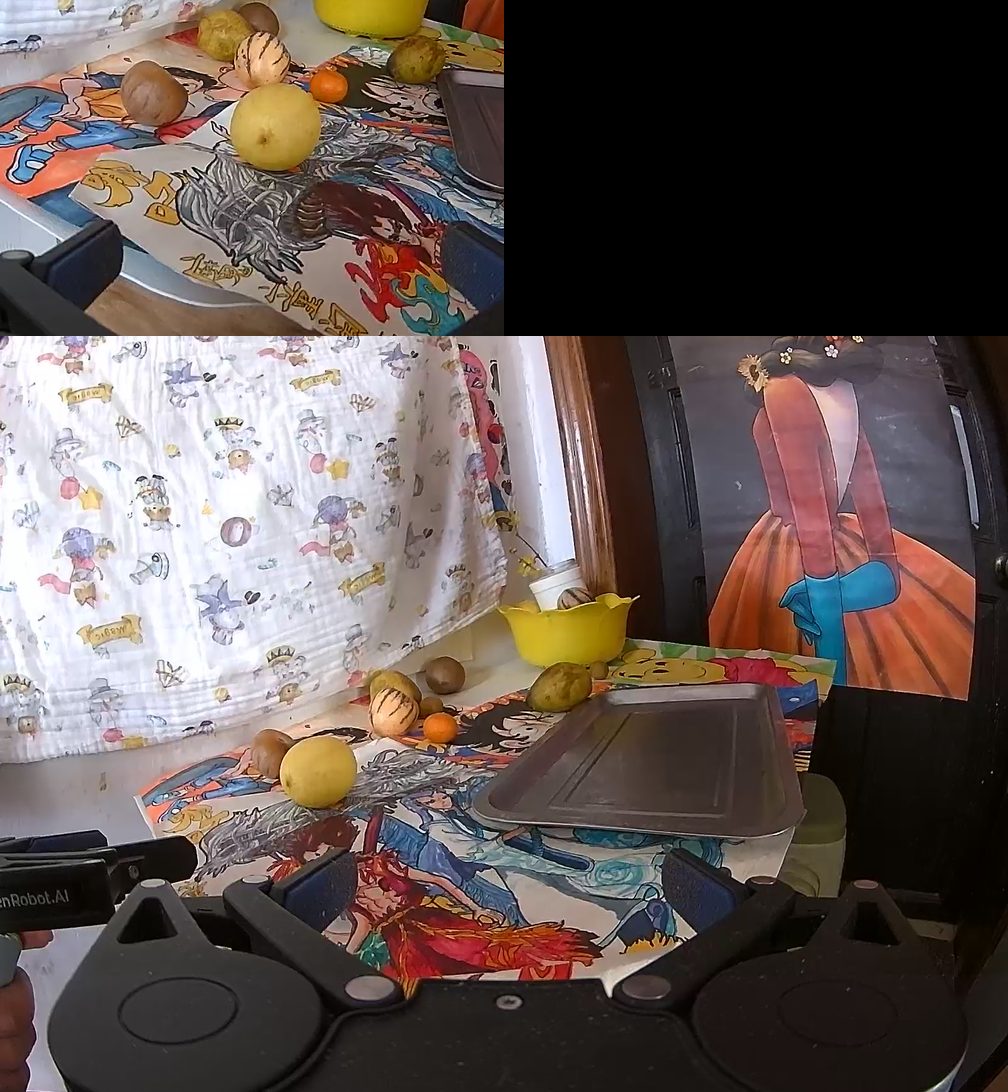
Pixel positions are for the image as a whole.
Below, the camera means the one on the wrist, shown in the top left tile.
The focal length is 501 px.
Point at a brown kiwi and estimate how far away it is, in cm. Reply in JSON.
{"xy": [153, 93], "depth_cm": 33.8}
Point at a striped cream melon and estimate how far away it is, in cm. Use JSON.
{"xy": [261, 59], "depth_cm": 43.4}
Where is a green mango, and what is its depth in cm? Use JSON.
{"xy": [415, 59], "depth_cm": 51.0}
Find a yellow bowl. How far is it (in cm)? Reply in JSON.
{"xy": [372, 4], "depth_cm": 67.1}
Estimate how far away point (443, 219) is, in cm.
26.5
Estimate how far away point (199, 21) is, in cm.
52.9
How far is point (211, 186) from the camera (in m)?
0.268
